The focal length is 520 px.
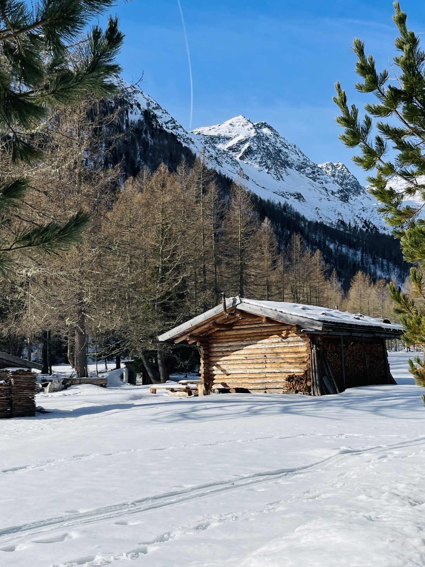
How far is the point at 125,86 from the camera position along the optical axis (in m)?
3.95

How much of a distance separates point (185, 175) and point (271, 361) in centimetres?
2515

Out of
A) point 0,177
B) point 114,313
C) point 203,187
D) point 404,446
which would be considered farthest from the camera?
point 203,187

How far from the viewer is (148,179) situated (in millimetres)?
43523

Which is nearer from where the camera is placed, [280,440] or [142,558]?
[142,558]

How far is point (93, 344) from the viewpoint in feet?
103

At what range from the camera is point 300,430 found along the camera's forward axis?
36.6ft

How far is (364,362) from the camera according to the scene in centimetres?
2120

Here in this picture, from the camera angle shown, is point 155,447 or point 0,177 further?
point 0,177

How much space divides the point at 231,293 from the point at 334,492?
3125 cm

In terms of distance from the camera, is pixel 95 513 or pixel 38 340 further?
pixel 38 340

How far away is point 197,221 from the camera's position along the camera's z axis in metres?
36.5

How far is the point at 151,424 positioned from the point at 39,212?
5.43m

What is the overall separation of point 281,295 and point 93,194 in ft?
72.0

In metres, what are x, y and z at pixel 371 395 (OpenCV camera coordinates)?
(5.27, 3.70, 16.63)

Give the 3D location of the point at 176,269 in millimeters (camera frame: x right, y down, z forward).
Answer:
(-1977, -681, 29391)

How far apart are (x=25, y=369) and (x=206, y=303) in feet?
58.9

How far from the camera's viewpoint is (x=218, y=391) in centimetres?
1968

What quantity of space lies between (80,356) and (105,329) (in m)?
1.72

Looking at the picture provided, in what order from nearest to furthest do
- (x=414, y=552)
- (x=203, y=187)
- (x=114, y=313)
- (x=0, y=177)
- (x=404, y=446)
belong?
(x=414, y=552)
(x=404, y=446)
(x=0, y=177)
(x=114, y=313)
(x=203, y=187)

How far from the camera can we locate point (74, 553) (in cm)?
449

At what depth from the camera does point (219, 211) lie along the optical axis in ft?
133

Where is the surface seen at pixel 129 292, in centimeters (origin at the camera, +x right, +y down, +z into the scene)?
(-409, 51, 2630)
